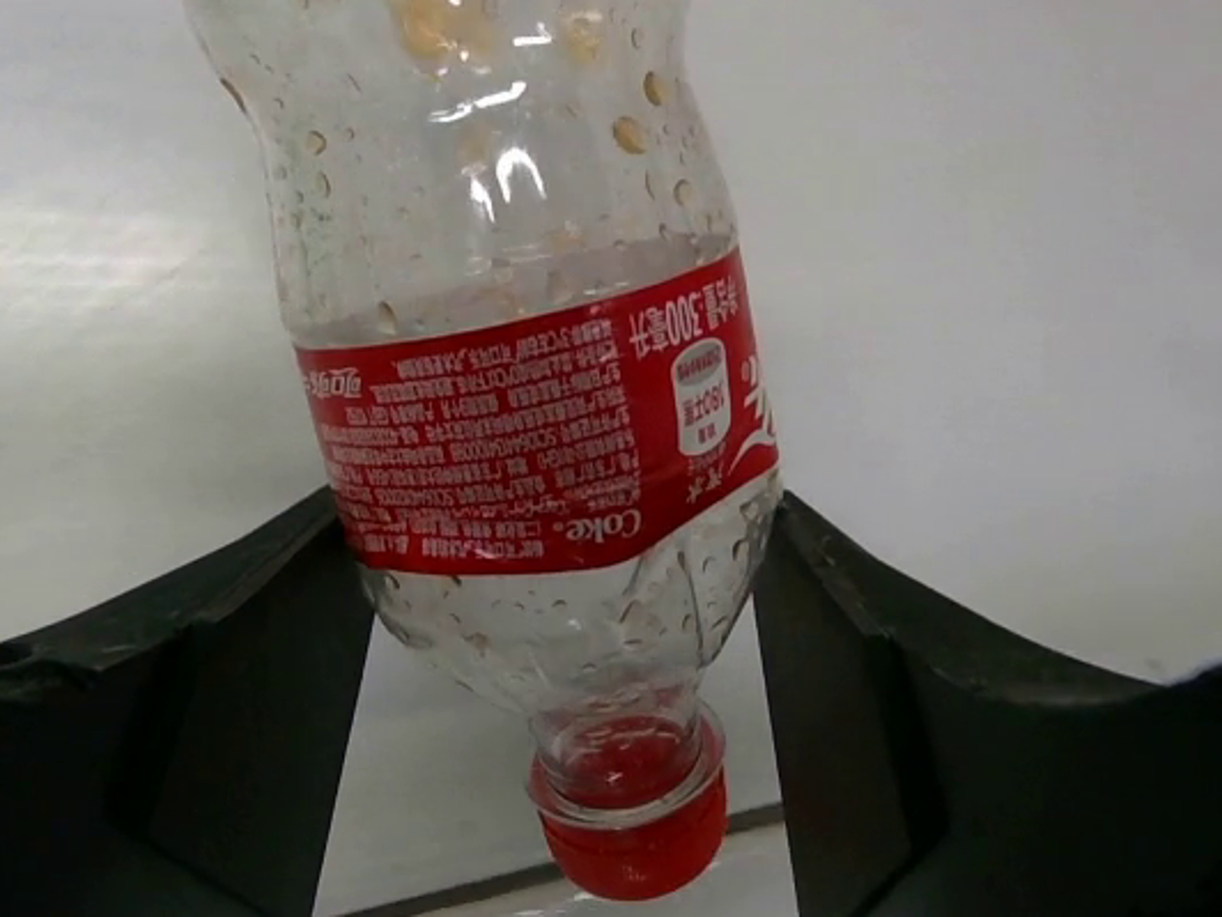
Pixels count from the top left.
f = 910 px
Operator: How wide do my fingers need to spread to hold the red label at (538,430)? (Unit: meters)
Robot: A gripper closing on the red label at (538,430) needs an opening of about 0.029 m.
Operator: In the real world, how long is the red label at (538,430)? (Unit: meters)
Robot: The span of the red label at (538,430) along its longest direction is 0.056 m.
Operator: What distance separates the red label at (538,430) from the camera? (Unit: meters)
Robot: Looking through the camera, the red label at (538,430) is about 0.100 m away.
